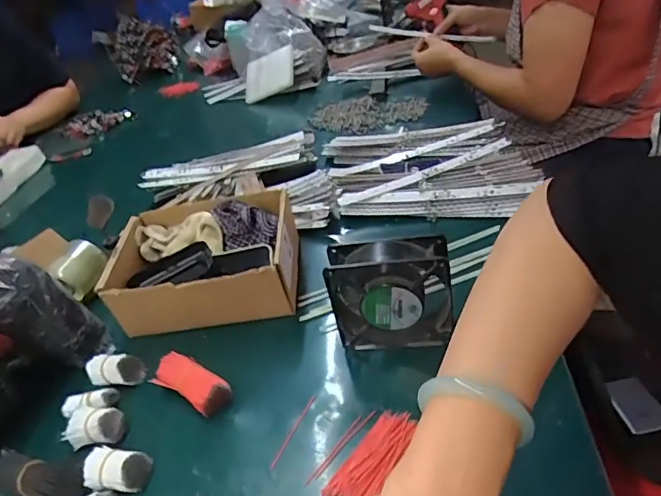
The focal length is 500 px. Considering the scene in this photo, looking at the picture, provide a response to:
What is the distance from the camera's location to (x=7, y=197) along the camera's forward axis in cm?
104.3

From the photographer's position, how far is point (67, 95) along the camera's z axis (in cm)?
138.8

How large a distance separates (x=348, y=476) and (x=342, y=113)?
819 millimetres

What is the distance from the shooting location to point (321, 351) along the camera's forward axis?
56.0cm

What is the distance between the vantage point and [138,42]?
1.62 meters

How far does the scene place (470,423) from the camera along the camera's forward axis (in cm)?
28.1

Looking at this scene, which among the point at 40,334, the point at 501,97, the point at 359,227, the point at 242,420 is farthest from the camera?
the point at 501,97

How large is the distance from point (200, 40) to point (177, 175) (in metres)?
0.86

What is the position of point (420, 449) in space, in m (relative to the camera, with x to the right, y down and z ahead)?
(0.050, 0.113, 0.283)

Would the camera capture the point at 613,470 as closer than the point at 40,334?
No

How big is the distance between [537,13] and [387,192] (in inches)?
15.82

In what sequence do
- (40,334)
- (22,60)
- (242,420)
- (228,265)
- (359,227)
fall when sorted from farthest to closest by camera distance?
(22,60) > (359,227) > (228,265) > (40,334) > (242,420)

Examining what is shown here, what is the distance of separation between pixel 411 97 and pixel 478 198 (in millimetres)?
486

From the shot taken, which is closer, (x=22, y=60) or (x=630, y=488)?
(x=630, y=488)

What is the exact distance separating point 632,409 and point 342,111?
0.77m

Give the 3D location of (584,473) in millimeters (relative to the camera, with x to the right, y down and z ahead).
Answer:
(201, 179, 398)

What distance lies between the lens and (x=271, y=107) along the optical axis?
123.4 centimetres

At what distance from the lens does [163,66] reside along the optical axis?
167.4 centimetres

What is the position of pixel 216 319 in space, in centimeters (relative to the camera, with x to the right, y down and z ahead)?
(-13.8, 8.7, 60.9)

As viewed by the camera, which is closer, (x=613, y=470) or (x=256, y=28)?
(x=613, y=470)

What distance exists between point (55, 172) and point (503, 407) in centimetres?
115.0

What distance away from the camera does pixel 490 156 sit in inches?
29.70

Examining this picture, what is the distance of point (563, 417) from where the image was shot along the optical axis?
0.43 m
